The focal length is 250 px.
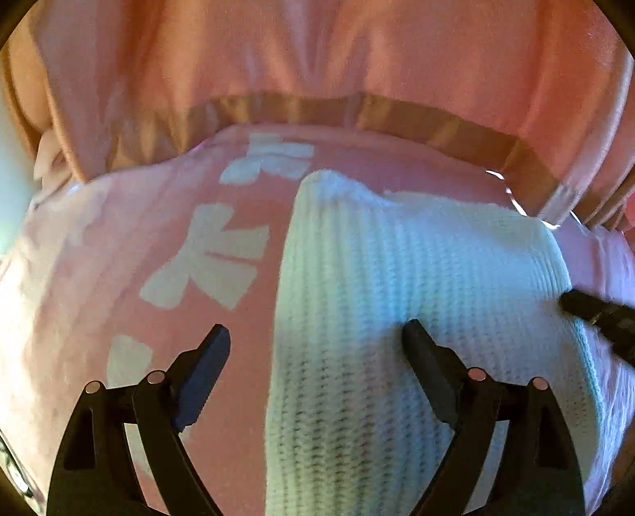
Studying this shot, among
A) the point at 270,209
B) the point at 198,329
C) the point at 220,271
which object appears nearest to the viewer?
the point at 198,329

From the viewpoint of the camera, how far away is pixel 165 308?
172 millimetres

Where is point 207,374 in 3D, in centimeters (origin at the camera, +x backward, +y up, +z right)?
(-8.1, -4.3, -4.1)

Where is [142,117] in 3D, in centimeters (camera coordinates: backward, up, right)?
(-22.0, 17.4, -21.4)

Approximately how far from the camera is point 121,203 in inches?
8.89

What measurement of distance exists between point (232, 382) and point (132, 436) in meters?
0.099

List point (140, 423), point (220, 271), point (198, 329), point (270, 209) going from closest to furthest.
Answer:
point (140, 423) → point (198, 329) → point (220, 271) → point (270, 209)

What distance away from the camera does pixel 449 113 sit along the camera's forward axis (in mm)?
241

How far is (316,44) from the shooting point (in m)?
0.184

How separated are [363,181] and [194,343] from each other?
0.225 meters

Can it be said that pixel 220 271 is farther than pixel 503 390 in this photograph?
Yes

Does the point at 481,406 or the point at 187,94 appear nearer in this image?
the point at 481,406

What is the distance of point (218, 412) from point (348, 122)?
0.327 m

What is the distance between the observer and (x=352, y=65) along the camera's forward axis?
0.207 m

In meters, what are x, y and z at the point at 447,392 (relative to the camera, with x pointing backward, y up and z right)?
(-0.068, -0.044, 0.043)

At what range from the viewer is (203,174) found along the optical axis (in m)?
0.258

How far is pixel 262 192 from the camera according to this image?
0.246 metres

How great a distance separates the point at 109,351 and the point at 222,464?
0.127 m

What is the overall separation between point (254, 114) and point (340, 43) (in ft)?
0.438

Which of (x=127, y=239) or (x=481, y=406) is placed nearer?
(x=481, y=406)

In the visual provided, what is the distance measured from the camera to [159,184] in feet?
0.800

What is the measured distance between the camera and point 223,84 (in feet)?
0.685

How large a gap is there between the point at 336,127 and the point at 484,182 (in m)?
0.215
